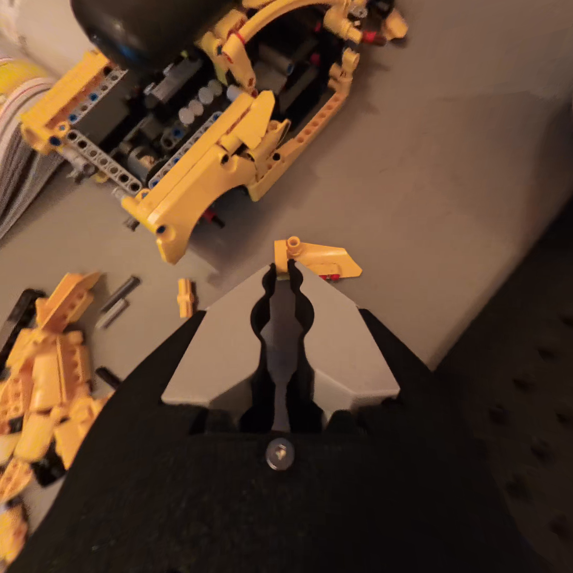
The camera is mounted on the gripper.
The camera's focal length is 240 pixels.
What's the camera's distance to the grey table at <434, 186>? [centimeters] 16.2 centimeters
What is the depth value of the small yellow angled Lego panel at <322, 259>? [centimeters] 15.4 centimeters
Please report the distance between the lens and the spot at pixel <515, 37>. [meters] 0.175 meters
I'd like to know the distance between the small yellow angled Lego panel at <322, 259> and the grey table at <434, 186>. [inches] 3.6 inches
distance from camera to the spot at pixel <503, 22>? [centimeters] 17.8 centimeters
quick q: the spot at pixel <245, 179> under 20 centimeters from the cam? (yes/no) yes
